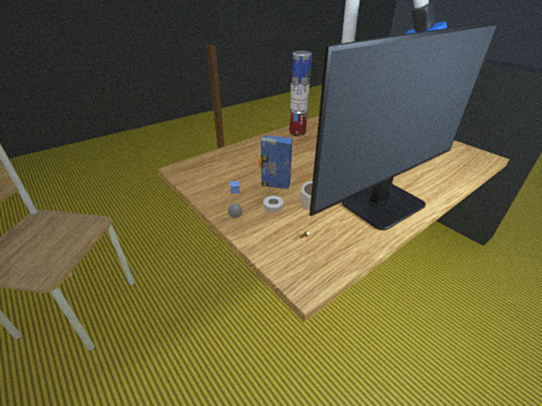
<question>Find the distance between the box at [276, 161] and the camera. Report lengths in inches. Return JSON.</question>
<answer>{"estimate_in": 38.7}</answer>
<question>Find the distance between the point at [77, 289] and the camera. Report lengths in inches. Return JSON.</question>
<answer>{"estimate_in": 67.7}</answer>
<question>Find the distance between the monitor at [391, 116] and the camera. Report lengths in inches. Return JSON.</question>
<answer>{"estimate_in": 29.7}</answer>
<question>Find the distance between the point at [86, 188] and the camera. Report lengths in inches. Return JSON.</question>
<answer>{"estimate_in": 99.1}</answer>
<question>Find the distance between the can at [299, 97] and the camera. Report lengths in inches. Return JSON.</question>
<answer>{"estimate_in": 49.8}</answer>
<question>Find the distance between the point at [406, 156] and the camera. Report lengths in inches. Return JSON.</question>
<answer>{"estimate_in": 35.4}</answer>
